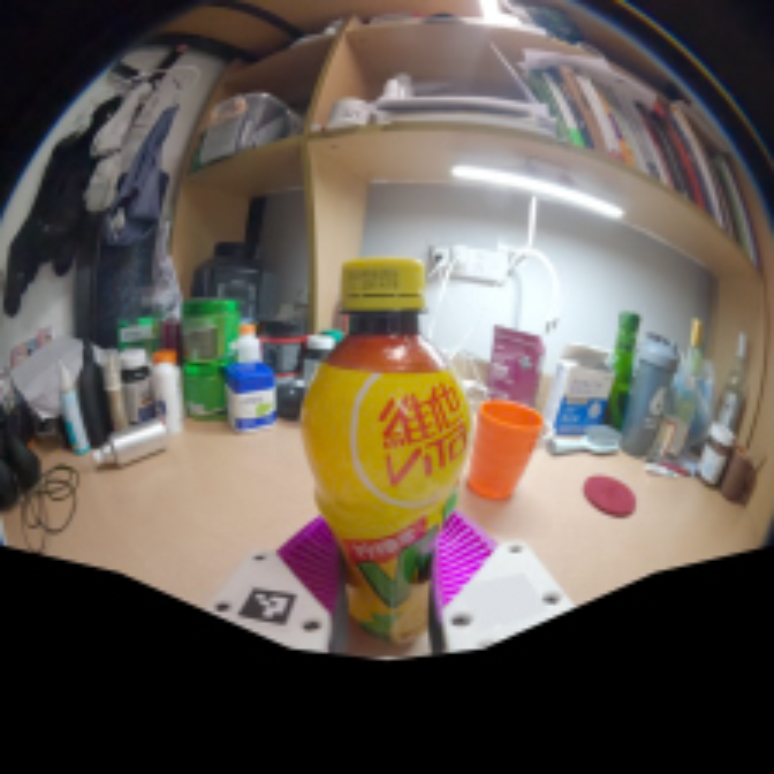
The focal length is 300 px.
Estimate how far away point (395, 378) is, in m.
0.076
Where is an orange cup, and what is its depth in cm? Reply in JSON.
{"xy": [506, 447], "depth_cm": 27.9}
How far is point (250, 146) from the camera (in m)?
0.388
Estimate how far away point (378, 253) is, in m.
0.738
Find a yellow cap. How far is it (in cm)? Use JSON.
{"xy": [381, 285], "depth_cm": 7.9}
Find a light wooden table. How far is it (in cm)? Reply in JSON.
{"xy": [191, 520], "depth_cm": 21.0}
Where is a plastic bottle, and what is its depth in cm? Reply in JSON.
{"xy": [392, 468], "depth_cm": 7.7}
